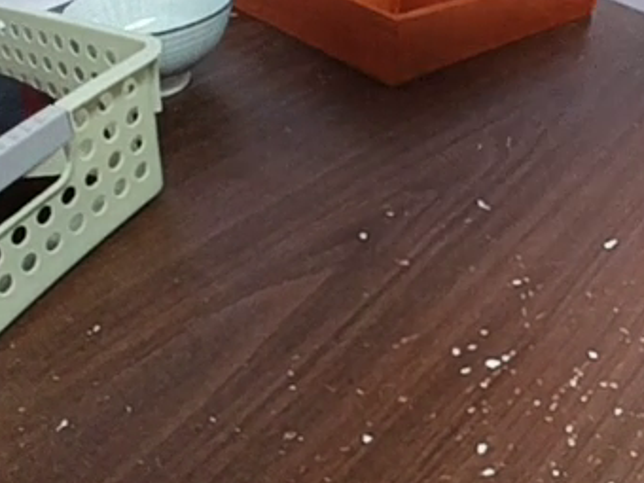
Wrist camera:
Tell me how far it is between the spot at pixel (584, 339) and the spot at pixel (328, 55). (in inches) That's roughly 11.1 in.
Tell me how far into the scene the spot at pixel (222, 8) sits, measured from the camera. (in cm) Depth: 36.7 cm.
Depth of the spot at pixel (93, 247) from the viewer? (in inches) About 11.7 in from the camera.
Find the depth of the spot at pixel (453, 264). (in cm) Estimated at 28.8 cm.
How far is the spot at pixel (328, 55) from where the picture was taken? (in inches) Looks like 17.6 in.
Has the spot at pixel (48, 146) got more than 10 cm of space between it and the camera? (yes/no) Yes.
